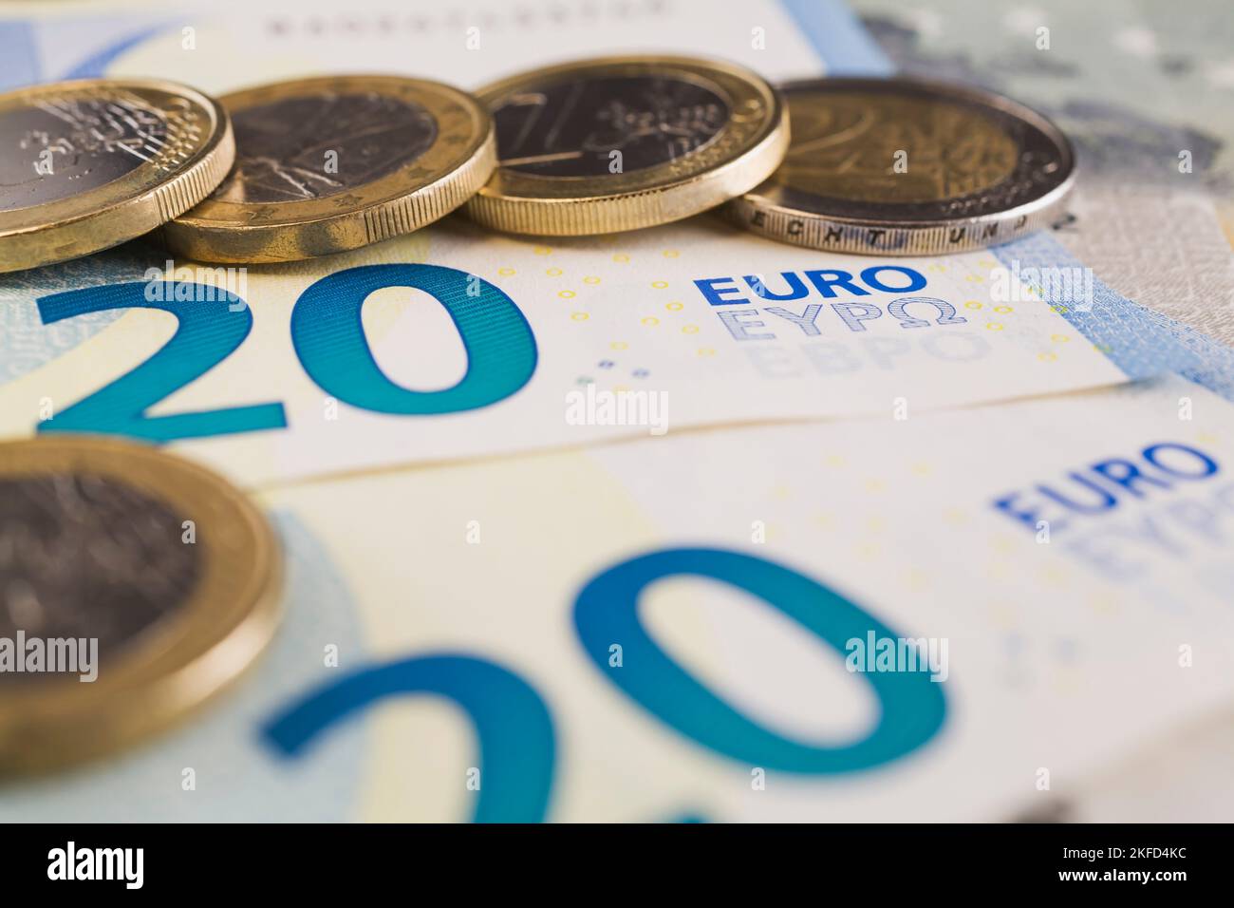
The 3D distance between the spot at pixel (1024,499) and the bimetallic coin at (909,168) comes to 36 millimeters.
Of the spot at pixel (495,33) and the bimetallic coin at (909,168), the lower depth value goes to the bimetallic coin at (909,168).
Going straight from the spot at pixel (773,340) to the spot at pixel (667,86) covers 31 millimeters.
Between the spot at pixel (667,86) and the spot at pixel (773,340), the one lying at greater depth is the spot at pixel (667,86).
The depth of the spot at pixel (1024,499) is 108 millimeters.
